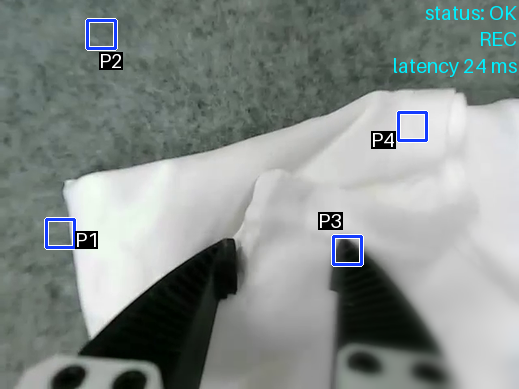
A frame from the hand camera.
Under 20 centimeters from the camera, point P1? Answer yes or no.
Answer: Yes
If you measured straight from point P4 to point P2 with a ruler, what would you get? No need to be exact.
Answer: 12 centimeters
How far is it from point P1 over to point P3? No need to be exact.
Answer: 10 centimeters
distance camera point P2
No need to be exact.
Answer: 14 centimeters
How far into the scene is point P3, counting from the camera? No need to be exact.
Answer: 12 centimeters
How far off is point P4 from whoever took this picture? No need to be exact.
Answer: 13 centimeters
